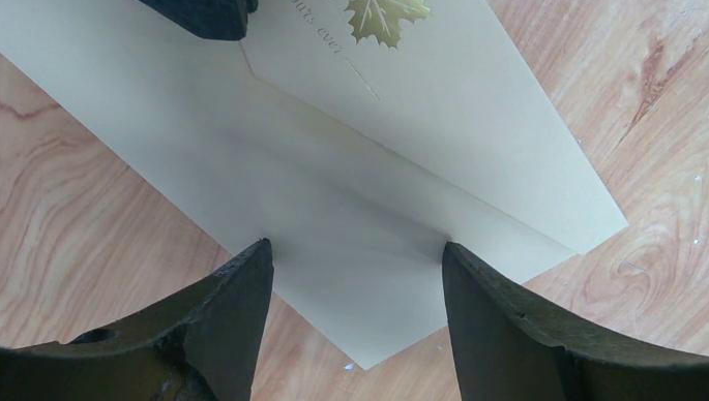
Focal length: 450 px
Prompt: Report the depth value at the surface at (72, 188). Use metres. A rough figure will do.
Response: Along the camera's viewing axis, the surface at (72, 188) is 0.14m out.

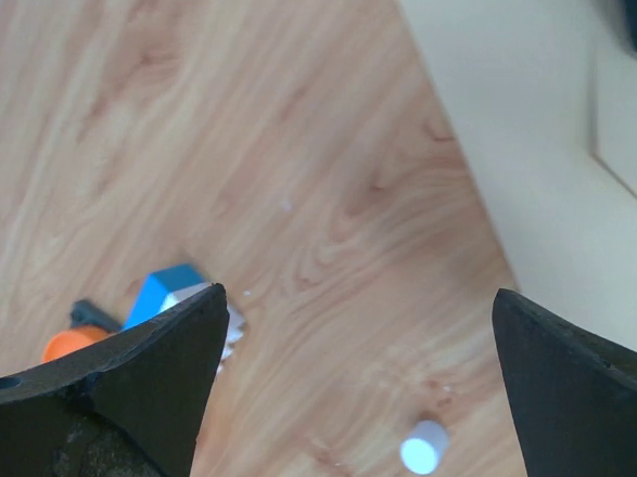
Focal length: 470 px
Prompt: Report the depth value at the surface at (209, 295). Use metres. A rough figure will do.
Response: Along the camera's viewing axis, the surface at (209, 295) is 0.14m out.

